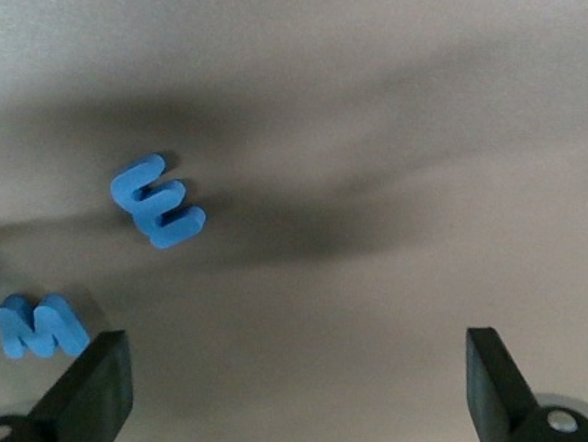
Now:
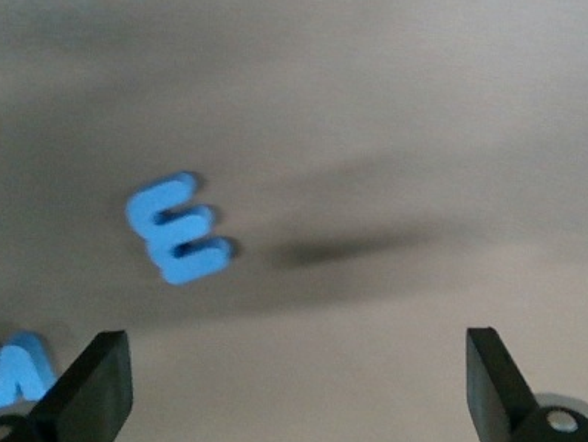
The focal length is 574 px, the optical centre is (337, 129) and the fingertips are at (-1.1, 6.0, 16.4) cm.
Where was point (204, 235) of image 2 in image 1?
[181, 205]
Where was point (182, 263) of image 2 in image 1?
[165, 231]
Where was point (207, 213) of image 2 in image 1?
[181, 187]
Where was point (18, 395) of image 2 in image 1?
[56, 345]
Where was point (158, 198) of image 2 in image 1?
[135, 178]
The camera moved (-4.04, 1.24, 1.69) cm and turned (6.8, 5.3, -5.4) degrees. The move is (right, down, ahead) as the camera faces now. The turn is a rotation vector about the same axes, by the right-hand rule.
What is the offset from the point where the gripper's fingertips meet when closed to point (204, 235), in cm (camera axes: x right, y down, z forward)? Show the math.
In image 1: (181, 205)
Lens distortion: small
Without the rotation = (181, 205) rotated by (-6.8, -5.3, 5.4) degrees = (108, 261)
Parallax in x = 108 - 204 = -96 px
Pixels from centre = 108 - 337 = -229 px
Depth = (focal length · move right - pixels from centre · move ahead) / parallax = (574 · (-4.04) - (-229) · 1.69) / (-96) = (-2318.96 - (-387.01)) / (-96) = -1931.95 / (-96) = 20.1 cm
Right of the camera = (x - centre x) · depth / focal length = (204 - 337) · 20.1 / 574 = -4.7 cm
Down from the camera = (y - centre y) · depth / focal length = (235 - 129) · 20.1 / 574 = 3.7 cm
Offset = (right, down, depth) - fingertips = (-4.7, 3.7, 20.1) - (-1.1, 6.0, 16.4) = (-3.6, -2.3, 3.7) cm
Between the fingers? no
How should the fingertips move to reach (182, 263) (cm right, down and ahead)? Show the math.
In image 1: (165, 231)
Lens distortion: small
Without the rotation = (165, 231) rotated by (-6.8, -5.3, 5.4) degrees = (87, 287)
Parallax in x = 87 - 182 = -95 px
Pixels from centre = 87 - 337 = -250 px
Depth = (focal length · move right - pixels from centre · move ahead) / parallax = (574 · (-4.04) - (-250) · 1.69) / (-95) = (-2318.96 - (-422.5)) / (-95) = -1896.46 / (-95) = 20.0 cm
Right of the camera = (x - centre x) · depth / focal length = (182 - 337) · 20.0 / 574 = -5.4 cm
Down from the camera = (y - centre y) · depth / focal length = (263 - 129) · 20.0 / 574 = 4.7 cm
Offset = (right, down, depth) - fingertips = (-5.4, 4.7, 20.0) - (-1.1, 6.0, 16.4) = (-4.3, -1.3, 3.6) cm
Between the fingers? no
